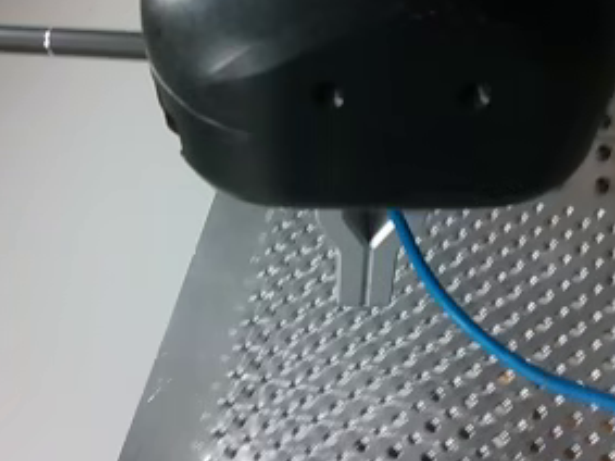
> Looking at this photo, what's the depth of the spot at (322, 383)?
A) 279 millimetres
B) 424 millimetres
B
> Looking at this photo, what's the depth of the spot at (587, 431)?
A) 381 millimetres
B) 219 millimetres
A
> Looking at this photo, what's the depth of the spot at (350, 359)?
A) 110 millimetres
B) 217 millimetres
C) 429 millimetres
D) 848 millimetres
C
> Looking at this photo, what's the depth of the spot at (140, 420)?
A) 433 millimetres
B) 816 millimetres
A
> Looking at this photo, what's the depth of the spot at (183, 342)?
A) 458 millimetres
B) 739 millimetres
A
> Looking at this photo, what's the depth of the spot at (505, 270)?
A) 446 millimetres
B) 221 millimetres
A
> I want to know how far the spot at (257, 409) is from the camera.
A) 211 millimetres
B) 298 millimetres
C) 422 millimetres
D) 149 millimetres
C
